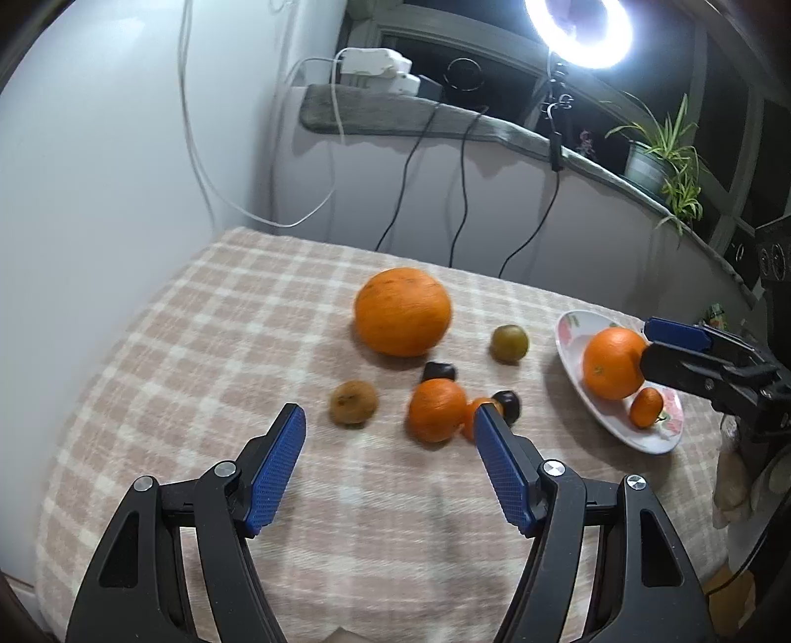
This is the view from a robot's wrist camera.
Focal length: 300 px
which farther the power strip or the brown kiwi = power strip
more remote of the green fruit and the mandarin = green fruit
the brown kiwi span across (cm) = 3.0
